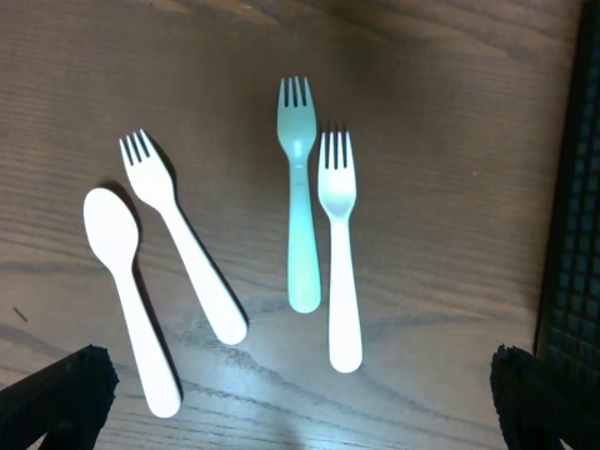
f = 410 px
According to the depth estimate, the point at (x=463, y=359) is twenty-eight centimetres from the camera.
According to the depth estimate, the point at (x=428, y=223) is twenty-eight centimetres from the camera.
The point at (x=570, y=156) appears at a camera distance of twenty-seven centimetres.
